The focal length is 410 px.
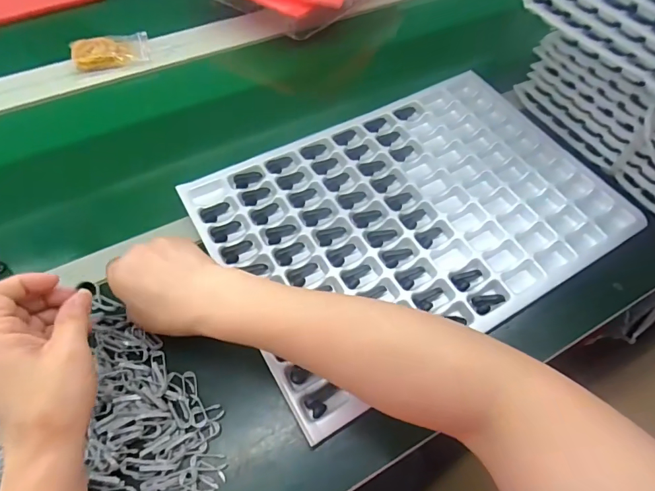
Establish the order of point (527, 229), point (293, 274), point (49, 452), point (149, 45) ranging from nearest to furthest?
point (49, 452) → point (293, 274) → point (527, 229) → point (149, 45)

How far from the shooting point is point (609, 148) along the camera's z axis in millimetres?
523

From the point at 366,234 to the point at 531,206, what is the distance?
8.31 inches

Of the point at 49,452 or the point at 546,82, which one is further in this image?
the point at 546,82

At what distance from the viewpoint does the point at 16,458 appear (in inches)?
10.56

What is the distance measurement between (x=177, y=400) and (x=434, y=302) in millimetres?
273

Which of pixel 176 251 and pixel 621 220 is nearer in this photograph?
pixel 176 251

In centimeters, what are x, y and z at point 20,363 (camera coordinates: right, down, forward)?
(-21.0, 8.1, 27.7)

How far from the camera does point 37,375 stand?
0.279m

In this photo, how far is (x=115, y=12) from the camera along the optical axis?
87.8 centimetres

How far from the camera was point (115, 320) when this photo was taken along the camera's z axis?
419 millimetres

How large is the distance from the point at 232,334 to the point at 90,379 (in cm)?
10.6

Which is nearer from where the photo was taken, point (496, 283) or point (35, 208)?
point (496, 283)

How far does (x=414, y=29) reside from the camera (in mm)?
847

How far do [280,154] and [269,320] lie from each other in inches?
10.45

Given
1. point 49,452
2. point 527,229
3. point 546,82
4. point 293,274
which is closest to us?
point 49,452

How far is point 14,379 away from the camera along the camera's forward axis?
0.275m

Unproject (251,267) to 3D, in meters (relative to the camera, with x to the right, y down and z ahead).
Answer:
(-0.083, 0.024, 0.446)

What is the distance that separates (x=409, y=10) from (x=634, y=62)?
0.507 m

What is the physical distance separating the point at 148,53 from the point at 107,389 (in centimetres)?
51.9

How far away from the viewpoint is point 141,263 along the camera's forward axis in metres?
0.351

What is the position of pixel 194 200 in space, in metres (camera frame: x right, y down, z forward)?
(-0.163, -0.055, 0.499)

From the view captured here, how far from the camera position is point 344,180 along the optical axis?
1.709 feet
